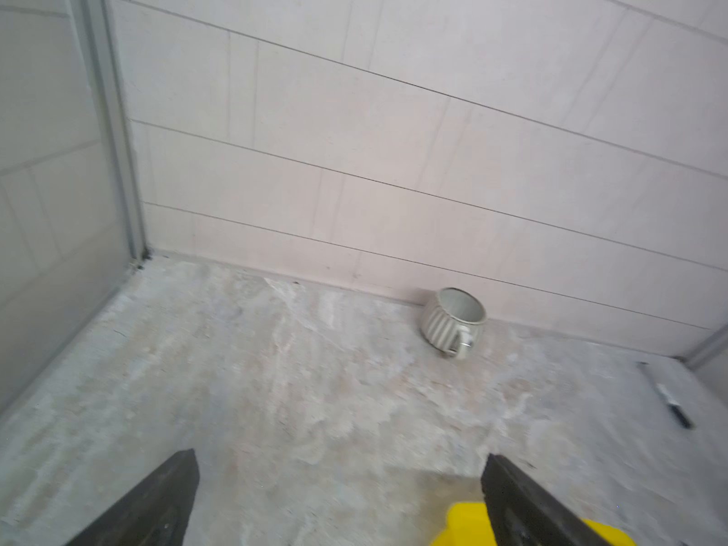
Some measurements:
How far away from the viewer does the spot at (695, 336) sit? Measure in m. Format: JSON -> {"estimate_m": 0.662}
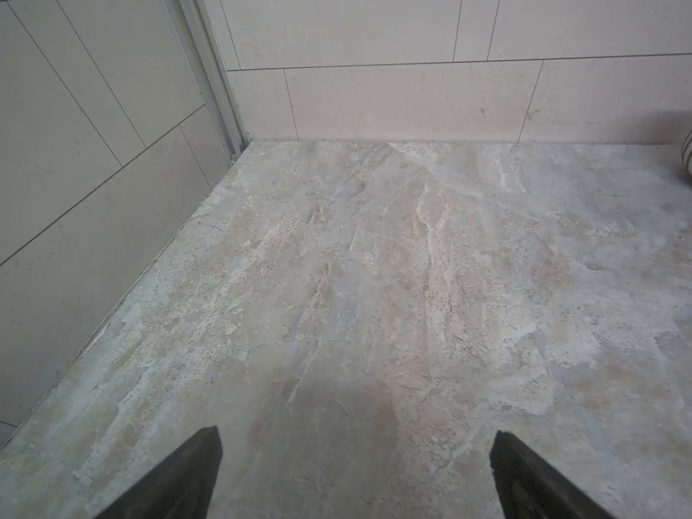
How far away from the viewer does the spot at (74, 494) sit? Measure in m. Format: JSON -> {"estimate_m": 0.158}
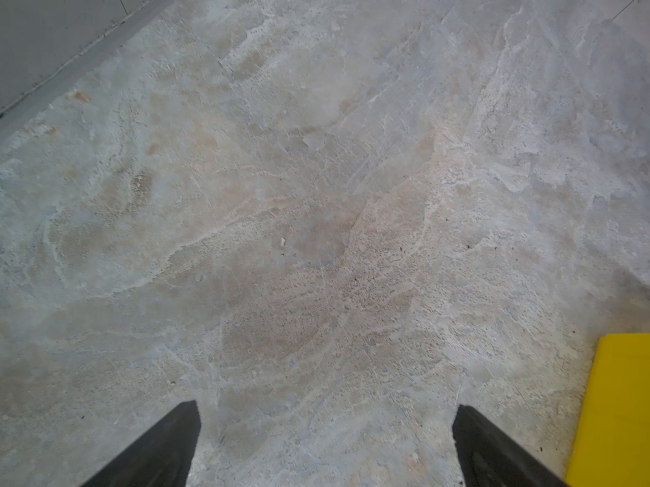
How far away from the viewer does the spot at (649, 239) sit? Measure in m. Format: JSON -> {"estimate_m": 0.242}
